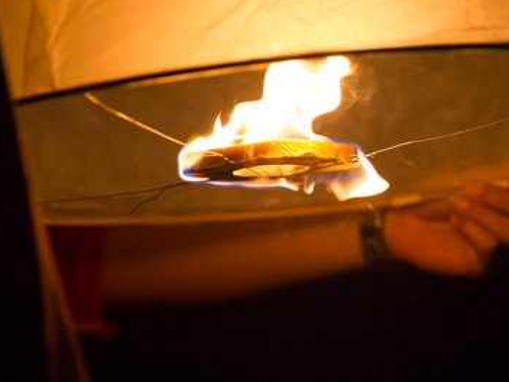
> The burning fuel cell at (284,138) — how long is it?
Looks like 10.0 cm.
